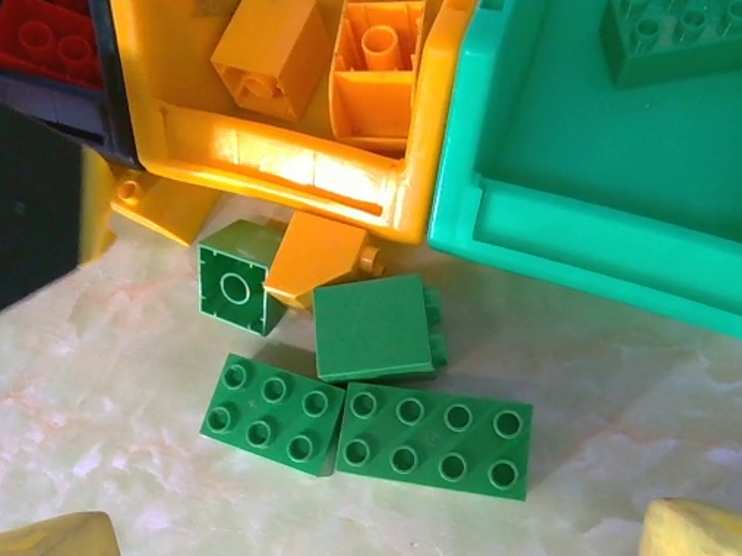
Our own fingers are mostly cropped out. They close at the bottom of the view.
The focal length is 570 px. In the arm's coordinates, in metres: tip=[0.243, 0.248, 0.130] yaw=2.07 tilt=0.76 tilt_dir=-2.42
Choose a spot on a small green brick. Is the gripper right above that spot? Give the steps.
Small green brick: at (423, 438)
Where the gripper would land: (444, 510)
Offset right in the image ≈ -0.004 m
Offset up in the image ≈ 0.024 m
Image right, in the arm's axes = (cos(yaw), sin(yaw)) = (cos(2.07), sin(2.07)) = (-0.479, 0.878)
Image up, in the arm's axes = (-sin(yaw), cos(yaw)) = (-0.878, -0.479)
Move = offset right × image right + offset up × image up = -0.004 × (-0.479, 0.878) + 0.024 × (-0.878, -0.479) = (-0.019, -0.015) m
Target = tip + move = (0.243, 0.248) + (-0.019, -0.015) = (0.224, 0.233) m
Distance to move = √((-0.019)² + (-0.015)²) = 0.024 m
Lined up (within 0.02 m)? 0.024 ≥ 0.02, so no
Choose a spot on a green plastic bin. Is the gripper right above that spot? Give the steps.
Green plastic bin: at (637, 160)
Where the gripper would land: (444, 510)
Offset right in the image ≈ 0.082 m
Offset up in the image ≈ 0.127 m
Image right, in the arm's axes = (cos(yaw), sin(yaw)) = (cos(2.07), sin(2.07)) = (-0.479, 0.878)
Image up, in the arm's axes = (-sin(yaw), cos(yaw)) = (-0.878, -0.479)
Move = offset right × image right + offset up × image up = 0.082 × (-0.479, 0.878) + 0.127 × (-0.878, -0.479) = (-0.151, 0.011) m
Target = tip + move = (0.243, 0.248) + (-0.151, 0.011) = (0.092, 0.259) m
Distance to move = √((-0.151)² + 0.011²) = 0.151 m
Lined up (within 0.02 m)? 0.151 ≥ 0.02, so no
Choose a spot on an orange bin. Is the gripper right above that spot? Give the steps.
Orange bin: at (272, 149)
Where the gripper would land: (444, 510)
Offset right in the image ≈ -0.049 m
Offset up in the image ≈ 0.123 m
Image right, in the arm's axes = (cos(yaw), sin(yaw)) = (cos(2.07), sin(2.07)) = (-0.479, 0.878)
Image up, in the arm's axes = (-sin(yaw), cos(yaw)) = (-0.878, -0.479)
Move = offset right × image right + offset up × image up = -0.049 × (-0.479, 0.878) + 0.123 × (-0.878, -0.479) = (-0.085, -0.102) m
Target = tip + move = (0.243, 0.248) + (-0.085, -0.102) = (0.158, 0.146) m
Distance to move = √((-0.085)² + (-0.102)²) = 0.133 m
Lined up (within 0.02 m)? 0.133 ≥ 0.02, so no
